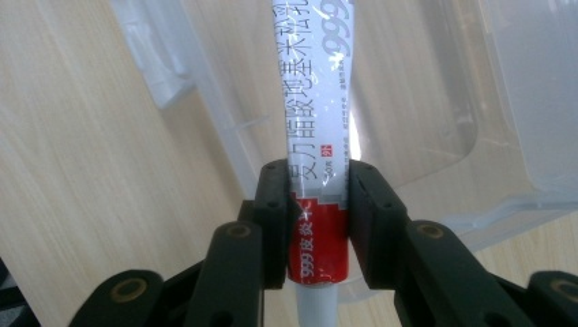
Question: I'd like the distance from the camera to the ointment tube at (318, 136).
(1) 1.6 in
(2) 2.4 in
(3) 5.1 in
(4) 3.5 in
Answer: 4

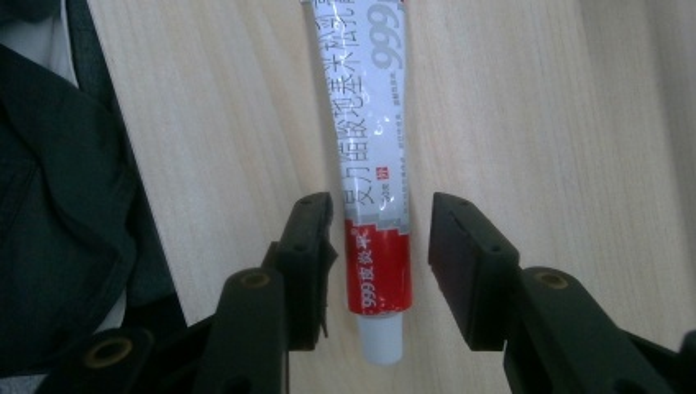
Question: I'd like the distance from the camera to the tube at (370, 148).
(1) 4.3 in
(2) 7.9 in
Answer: 1

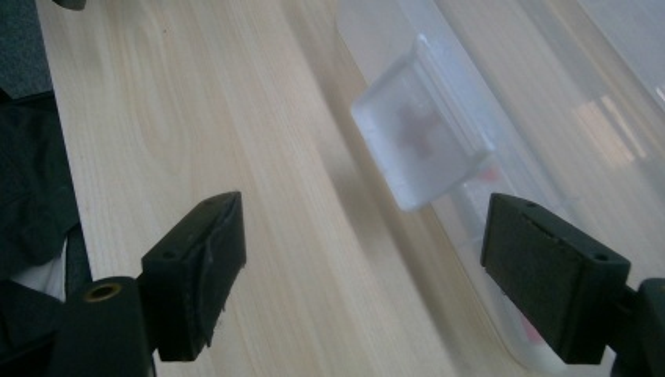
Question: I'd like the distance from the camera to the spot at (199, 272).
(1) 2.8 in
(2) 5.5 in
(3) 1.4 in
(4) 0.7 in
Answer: 1

